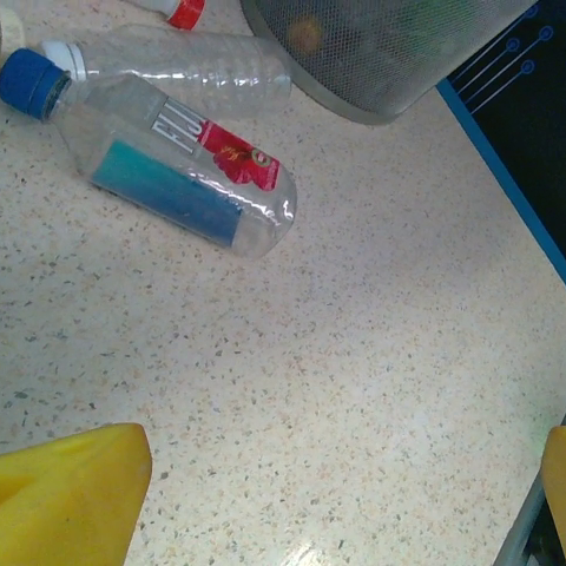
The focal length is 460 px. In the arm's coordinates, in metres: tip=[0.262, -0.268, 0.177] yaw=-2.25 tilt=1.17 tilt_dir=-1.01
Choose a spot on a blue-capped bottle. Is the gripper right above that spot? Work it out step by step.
Blue-capped bottle: at (145, 147)
Where the gripper would land: (121, 520)
Error right in the picture: about -0.046 m (as if seen from straight overhead; perspective puts the point's pixel right of the landing spot)
Error up in the picture: about 0.165 m
Picture right, in the arm's axes = (cos(yaw), sin(yaw)) = (cos(-2.25), sin(-2.25)) = (-0.628, -0.778)
Picture up, in the arm's axes = (-sin(yaw), cos(yaw)) = (0.778, -0.628)
Move = error right * picture right + error up * picture up = -0.046 * (-0.628, -0.778) + 0.165 * (0.778, -0.628) = (0.157, -0.068) m
New position = tip + move = (0.262, -0.268) + (0.157, -0.068) = (0.419, -0.336) m
Distance to move = sqrt(0.157^2 + (-0.068)^2) = 0.171 m
Lined up (within 0.02 m)? 0.171 >= 0.02, so no
